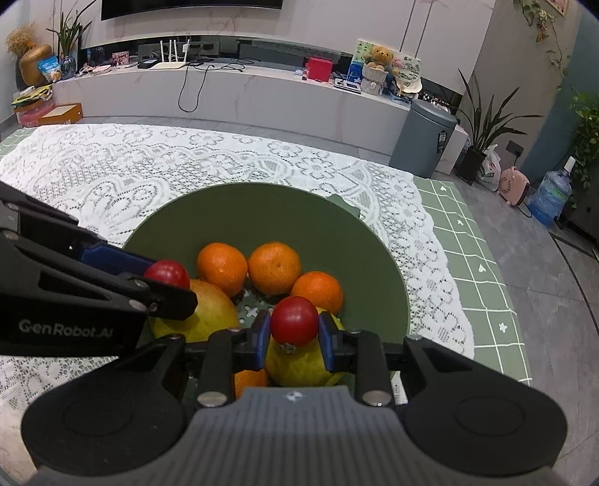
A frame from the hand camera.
nearest pick (the surface at x=484, y=144, the surface at x=198, y=348) = surface at x=198, y=348
wide dark green bowl position in the image = x=270, y=213
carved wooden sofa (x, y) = Carved wooden sofa not found.
